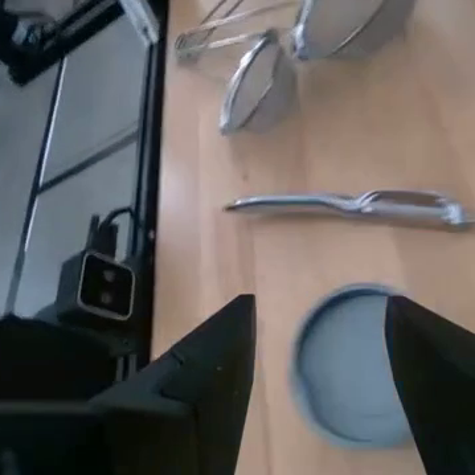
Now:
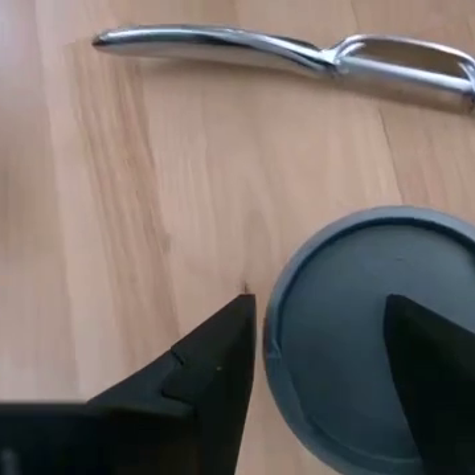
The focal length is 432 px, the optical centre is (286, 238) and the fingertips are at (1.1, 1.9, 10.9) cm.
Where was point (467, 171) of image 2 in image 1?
[453, 268]
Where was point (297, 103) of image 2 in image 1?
[342, 234]
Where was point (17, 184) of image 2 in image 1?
[179, 294]
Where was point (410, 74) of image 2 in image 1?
[408, 209]
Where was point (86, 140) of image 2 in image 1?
[219, 266]
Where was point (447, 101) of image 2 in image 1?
[435, 223]
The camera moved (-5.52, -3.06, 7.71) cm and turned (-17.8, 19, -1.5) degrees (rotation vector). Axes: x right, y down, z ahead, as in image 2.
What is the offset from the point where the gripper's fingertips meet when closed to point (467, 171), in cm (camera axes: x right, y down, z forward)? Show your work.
Match in image 1: (453, 268)
Lens distortion: small
Without the rotation = (453, 268) rotated by (17.8, -19, 1.5) degrees = (304, 135)
Shift in x = 304 - 467 = -163 px
Pixels from centre = 304 - 286 = 18 px
Depth = (focal length * move right - pixels from centre * move ahead) / shift = (432 * (-5.52) - 18 * 7.71) / (-163) = (-2384.64 - 138.78) / (-163) = -2523.42 / (-163) = 15.5 cm
Right of the camera = (x - centre x) * depth / focal length = (467 - 286) * 15.5 / 432 = 6.5 cm
Down from the camera = (y - centre y) * depth / focal length = (171 - 238) * 15.5 / 432 = -2.4 cm
From the fingertips = (right, down, depth) - fingertips = (6.5, -2.4, 15.5) - (1.1, 1.9, 10.9) = (5.4, -4.3, 4.6) cm
Would the fingertips close on that exact spot? no
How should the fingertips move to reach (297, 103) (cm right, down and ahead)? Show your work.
Match in image 1: (342, 234)
Lens distortion: small
Without the rotation = (342, 234) rotated by (17.8, -19, 1.5) degrees = (197, 92)
Shift in x = 197 - 297 = -100 px
Pixels from centre = 197 - 286 = -89 px
Depth = (focal length * move right - pixels from centre * move ahead) / shift = (432 * (-5.52) - (-89) * 7.71) / (-100) = (-2384.64 - (-686.19)) / (-100) = -1698.45 / (-100) = 17.0 cm
Right of the camera = (x - centre x) * depth / focal length = (297 - 286) * 17.0 / 432 = 0.4 cm
Down from the camera = (y - centre y) * depth / focal length = (103 - 238) * 17.0 / 432 = -5.3 cm
From the fingertips = (right, down, depth) - fingertips = (0.4, -5.3, 17.0) - (1.1, 1.9, 10.9) = (-0.7, -7.2, 6.1) cm
Would the fingertips close on that exact spot? no
